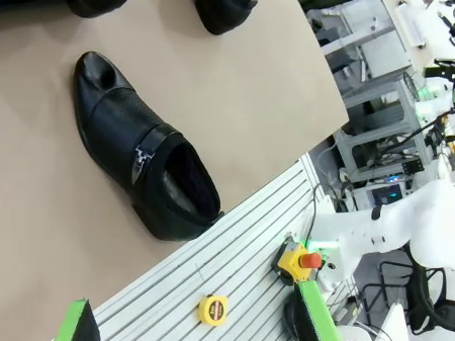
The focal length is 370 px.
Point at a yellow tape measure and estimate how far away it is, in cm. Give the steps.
Pixel: (214, 308)
Edge pixels: (212, 295), (212, 326)
Apparent size = 326 - 295 = 31 px
True size ~ 6.0 cm
Distance = focal length * true size / apparent size = 370 * 6.0 / 31 = 71.6 cm
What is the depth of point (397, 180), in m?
2.580
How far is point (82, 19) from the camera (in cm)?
47.1
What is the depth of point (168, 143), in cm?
41.9
